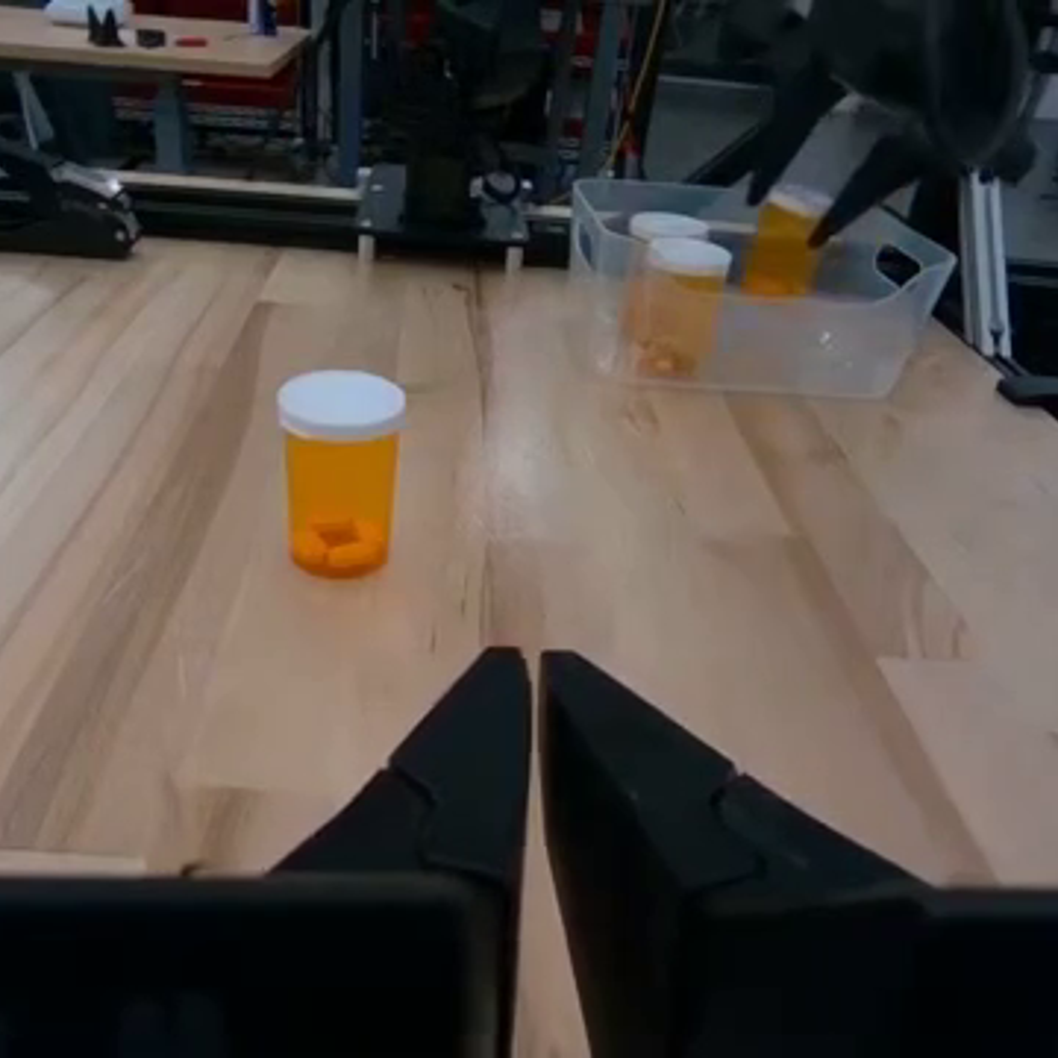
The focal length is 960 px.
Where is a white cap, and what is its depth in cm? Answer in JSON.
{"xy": [339, 407], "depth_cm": 34.0}
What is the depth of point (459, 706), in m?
0.089
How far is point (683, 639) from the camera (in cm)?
35.4
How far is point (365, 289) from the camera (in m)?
0.669
